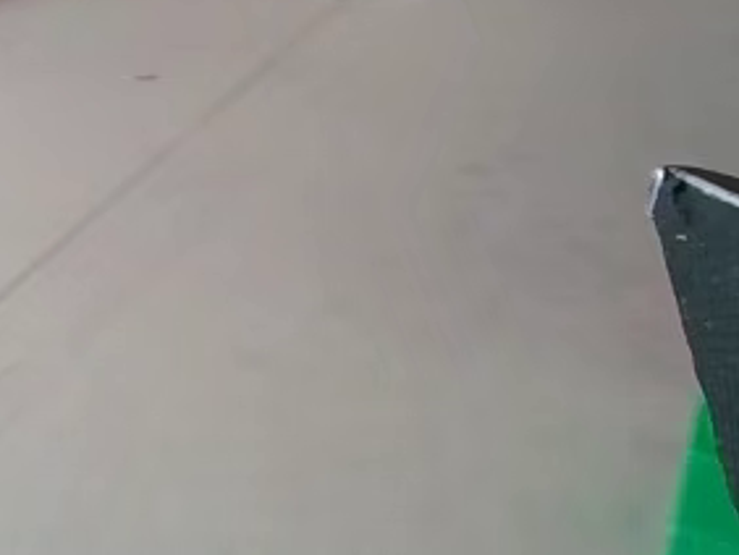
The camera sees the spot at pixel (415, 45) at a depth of 43.1 cm.
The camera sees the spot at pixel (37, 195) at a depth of 34.7 cm.
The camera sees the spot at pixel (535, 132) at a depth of 36.7 cm.
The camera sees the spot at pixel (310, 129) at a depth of 37.6 cm.
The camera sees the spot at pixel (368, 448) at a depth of 24.9 cm.
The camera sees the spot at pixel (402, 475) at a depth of 24.2 cm.
